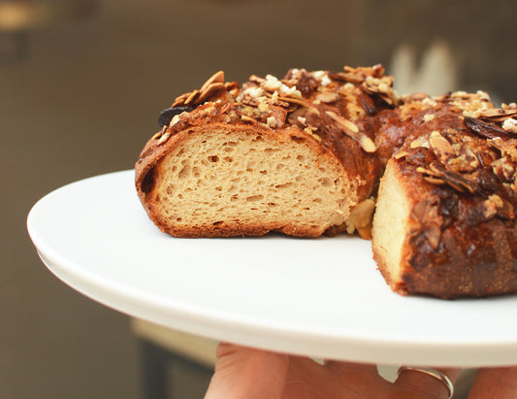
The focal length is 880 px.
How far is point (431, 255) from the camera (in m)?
0.304
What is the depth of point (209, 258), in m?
0.326
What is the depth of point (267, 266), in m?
0.321
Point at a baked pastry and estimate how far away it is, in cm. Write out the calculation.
Position in the image: (268, 155)
Opposite edges: (136, 184), (394, 105)
Apparent size = √((394 − 136)² + (184 − 105)²) = 270 px
Physical size ≈ 11.0 cm
Depth = focal length × physical size / apparent size = 880 × 11.0 / 270 = 35.9 cm
